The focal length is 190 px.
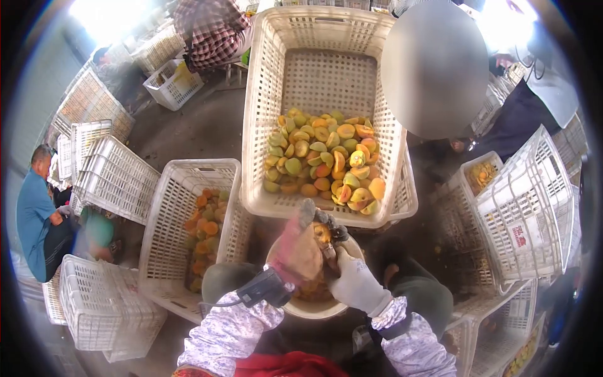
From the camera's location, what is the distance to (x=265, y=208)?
1.551 ft

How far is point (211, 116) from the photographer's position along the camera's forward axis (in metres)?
1.03

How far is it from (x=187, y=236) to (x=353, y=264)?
745 mm

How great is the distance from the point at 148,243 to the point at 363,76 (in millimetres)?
942

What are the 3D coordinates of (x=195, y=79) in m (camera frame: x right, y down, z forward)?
(-0.784, -0.892, 1.091)

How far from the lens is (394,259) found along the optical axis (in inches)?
25.16

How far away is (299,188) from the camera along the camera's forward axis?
57.4 centimetres

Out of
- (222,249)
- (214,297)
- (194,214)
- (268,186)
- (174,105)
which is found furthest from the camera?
(174,105)

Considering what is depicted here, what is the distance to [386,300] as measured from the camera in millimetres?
233

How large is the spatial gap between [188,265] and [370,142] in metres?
0.91

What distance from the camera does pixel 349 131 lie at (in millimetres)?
506

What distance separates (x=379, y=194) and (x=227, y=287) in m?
0.40

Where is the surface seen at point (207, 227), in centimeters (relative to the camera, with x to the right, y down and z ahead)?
(-36.0, 11.2, 68.6)

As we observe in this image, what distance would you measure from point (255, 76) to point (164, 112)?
1316 millimetres

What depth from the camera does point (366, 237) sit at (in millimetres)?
737

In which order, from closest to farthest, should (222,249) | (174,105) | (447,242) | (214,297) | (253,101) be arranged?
(214,297)
(253,101)
(222,249)
(447,242)
(174,105)

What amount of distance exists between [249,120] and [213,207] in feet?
1.66

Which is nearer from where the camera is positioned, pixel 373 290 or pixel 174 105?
pixel 373 290

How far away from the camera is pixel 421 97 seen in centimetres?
90.5

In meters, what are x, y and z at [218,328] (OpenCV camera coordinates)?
(-0.127, 0.202, 0.231)

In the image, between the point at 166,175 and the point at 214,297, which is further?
the point at 166,175

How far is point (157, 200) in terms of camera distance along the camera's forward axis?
1.865 feet

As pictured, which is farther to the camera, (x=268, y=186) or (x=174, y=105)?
(x=174, y=105)
